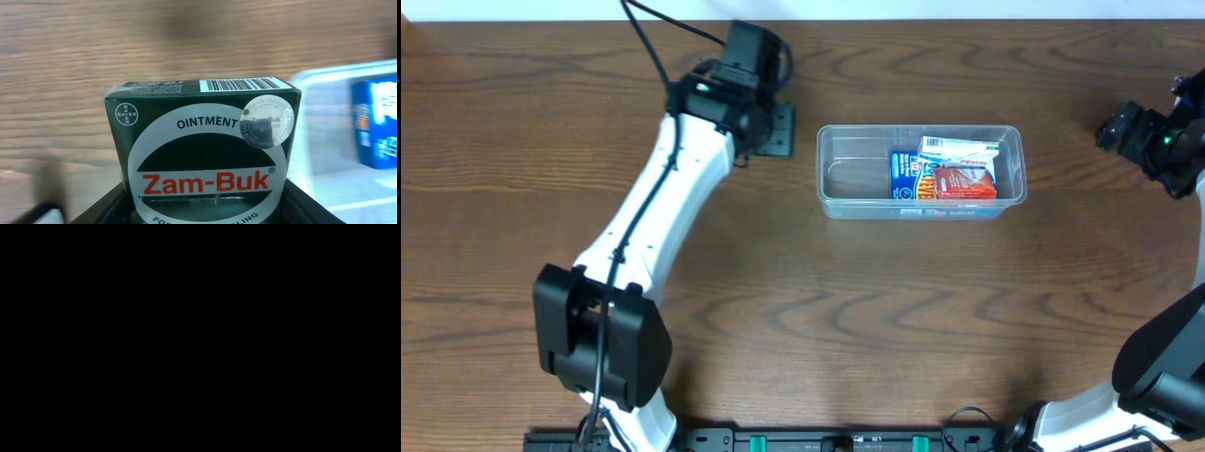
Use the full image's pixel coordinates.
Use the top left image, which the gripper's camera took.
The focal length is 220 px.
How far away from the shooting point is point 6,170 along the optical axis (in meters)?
0.246

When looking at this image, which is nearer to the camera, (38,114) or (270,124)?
(270,124)

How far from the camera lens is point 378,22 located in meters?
0.270

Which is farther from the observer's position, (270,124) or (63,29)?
(63,29)

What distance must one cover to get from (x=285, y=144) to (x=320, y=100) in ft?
0.763

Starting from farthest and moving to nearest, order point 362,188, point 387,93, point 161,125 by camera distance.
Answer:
point 362,188 → point 387,93 → point 161,125

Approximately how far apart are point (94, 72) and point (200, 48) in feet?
0.414

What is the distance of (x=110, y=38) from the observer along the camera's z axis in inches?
9.86

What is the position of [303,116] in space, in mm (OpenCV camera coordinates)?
(129, 6, 265)

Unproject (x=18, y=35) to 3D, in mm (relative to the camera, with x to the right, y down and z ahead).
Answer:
(-204, -86, 245)

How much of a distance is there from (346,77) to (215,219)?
27.3cm

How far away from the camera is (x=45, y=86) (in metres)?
0.247

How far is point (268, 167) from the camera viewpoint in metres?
0.072

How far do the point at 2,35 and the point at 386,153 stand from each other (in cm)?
45.0

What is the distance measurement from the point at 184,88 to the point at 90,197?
24.1 centimetres

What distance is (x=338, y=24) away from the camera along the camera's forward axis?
0.267m

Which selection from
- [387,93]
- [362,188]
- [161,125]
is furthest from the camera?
[362,188]

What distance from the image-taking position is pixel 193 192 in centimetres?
7.4

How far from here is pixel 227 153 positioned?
70 mm

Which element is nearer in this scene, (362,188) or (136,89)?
(136,89)

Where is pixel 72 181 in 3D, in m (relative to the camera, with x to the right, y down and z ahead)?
(-0.145, 0.080, 0.250)

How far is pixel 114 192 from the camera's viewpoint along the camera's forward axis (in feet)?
0.257

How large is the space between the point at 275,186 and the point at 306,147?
0.220 m
